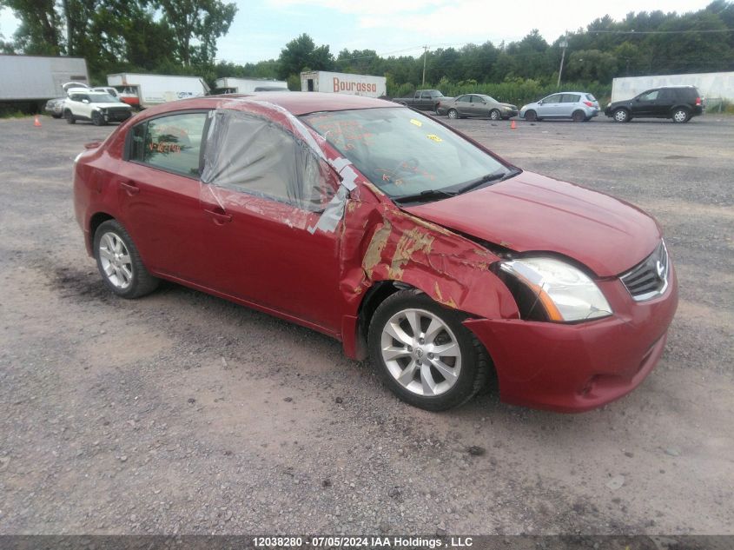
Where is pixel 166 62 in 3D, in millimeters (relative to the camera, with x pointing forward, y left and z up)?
(57656, 21547, 22760)

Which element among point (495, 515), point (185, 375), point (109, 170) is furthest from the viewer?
point (109, 170)

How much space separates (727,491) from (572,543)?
2.70ft

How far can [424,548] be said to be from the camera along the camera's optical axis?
2176 mm

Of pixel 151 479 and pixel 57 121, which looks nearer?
pixel 151 479

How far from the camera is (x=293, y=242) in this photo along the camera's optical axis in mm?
3195

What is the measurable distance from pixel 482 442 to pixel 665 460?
875mm

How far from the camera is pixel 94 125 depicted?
26.3m

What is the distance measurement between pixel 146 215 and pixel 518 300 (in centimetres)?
287

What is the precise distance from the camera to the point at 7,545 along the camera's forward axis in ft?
7.16

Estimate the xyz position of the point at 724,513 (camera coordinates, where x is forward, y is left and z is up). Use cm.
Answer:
(228, -152, -101)

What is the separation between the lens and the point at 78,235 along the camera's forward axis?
664 centimetres

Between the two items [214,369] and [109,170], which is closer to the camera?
[214,369]

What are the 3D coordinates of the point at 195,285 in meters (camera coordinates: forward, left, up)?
(4.00, 1.28, -0.08)

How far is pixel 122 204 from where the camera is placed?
4.21m

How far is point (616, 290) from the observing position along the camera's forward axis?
255 centimetres

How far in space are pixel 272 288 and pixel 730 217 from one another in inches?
238

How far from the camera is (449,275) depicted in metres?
2.69

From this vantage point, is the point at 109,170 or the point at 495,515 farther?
the point at 109,170

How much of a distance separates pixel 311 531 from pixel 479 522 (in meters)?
0.71

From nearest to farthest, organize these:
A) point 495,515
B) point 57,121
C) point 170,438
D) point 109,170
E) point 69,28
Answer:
point 495,515 < point 170,438 < point 109,170 < point 57,121 < point 69,28

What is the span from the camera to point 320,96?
3.92 meters

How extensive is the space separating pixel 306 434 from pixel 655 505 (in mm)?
1671
